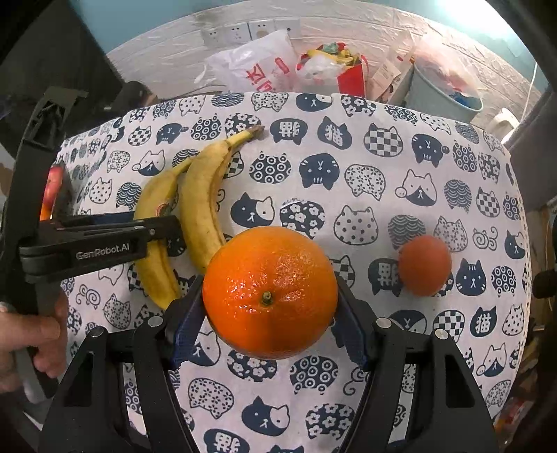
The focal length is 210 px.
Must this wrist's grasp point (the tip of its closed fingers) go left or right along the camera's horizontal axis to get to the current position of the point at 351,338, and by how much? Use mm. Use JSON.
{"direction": "right", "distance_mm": 32}

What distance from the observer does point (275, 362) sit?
14.6 centimetres

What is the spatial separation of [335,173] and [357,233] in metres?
0.060

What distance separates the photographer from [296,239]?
9.5cm

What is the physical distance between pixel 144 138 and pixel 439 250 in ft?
1.140

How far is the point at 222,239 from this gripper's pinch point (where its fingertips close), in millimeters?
61

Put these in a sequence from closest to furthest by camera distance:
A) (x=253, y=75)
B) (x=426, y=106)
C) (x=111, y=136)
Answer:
(x=111, y=136)
(x=426, y=106)
(x=253, y=75)

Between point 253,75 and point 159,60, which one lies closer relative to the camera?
point 253,75

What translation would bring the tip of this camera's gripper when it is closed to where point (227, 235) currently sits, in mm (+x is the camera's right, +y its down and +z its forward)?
(-39, -27, 63)

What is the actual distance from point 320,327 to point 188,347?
2.21 inches

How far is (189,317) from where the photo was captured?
0.262 ft

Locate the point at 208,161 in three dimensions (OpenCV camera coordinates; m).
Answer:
(-0.056, -0.059, 0.189)

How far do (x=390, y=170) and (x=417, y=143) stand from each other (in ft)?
0.149

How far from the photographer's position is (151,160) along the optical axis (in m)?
0.229

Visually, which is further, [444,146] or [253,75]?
[253,75]

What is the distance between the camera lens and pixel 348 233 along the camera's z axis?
7.01 inches

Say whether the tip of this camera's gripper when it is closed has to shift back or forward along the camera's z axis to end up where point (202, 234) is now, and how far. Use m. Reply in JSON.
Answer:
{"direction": "forward", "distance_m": 0.036}

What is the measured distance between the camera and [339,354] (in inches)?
5.68

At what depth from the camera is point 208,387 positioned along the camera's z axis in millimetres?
140

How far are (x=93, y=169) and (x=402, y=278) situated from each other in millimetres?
435

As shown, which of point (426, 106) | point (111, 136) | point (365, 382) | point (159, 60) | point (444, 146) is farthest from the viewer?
point (159, 60)

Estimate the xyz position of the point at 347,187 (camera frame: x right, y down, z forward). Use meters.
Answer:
(0.072, -0.035, 0.187)

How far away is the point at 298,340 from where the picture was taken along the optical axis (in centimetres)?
7.9

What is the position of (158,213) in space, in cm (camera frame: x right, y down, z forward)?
(-10.3, -1.1, 18.3)

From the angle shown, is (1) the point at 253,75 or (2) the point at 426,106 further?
(1) the point at 253,75

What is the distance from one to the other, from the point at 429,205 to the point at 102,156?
0.420 m

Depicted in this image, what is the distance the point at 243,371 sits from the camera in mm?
146
